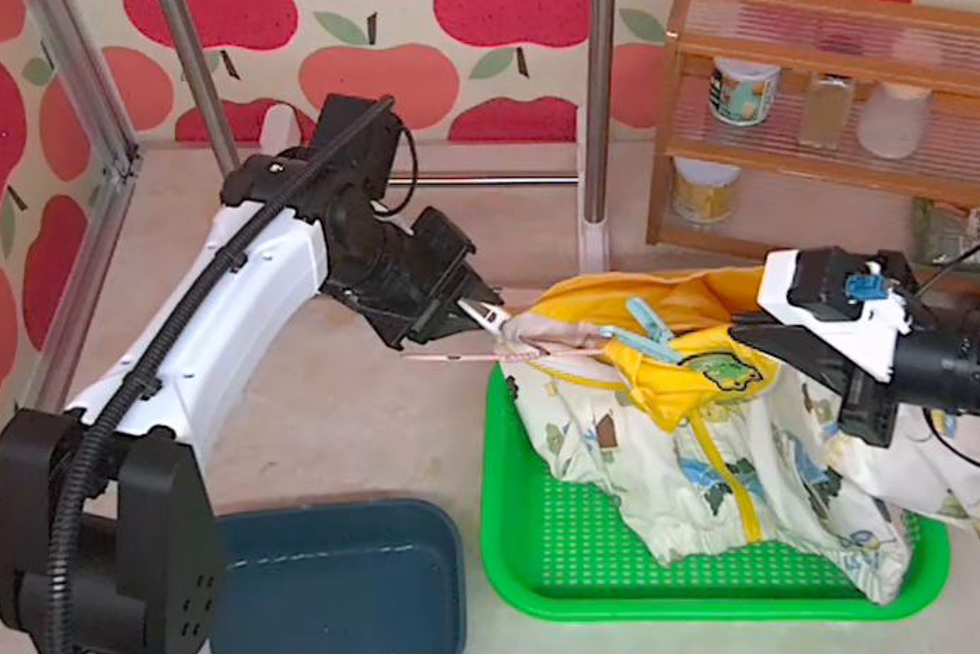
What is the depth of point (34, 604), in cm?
49.3
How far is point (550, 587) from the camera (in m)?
0.896
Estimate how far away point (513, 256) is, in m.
1.138
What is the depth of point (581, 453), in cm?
89.9
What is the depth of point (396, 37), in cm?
115.5
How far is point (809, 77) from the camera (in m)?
0.965
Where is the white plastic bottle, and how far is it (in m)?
(891, 115), 1.004 m
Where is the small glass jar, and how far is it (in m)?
(828, 93), 0.970 m
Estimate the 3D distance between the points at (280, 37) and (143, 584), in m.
0.793
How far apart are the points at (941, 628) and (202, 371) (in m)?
0.671
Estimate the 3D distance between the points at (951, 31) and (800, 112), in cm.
15.4
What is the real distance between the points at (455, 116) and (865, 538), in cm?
71.0
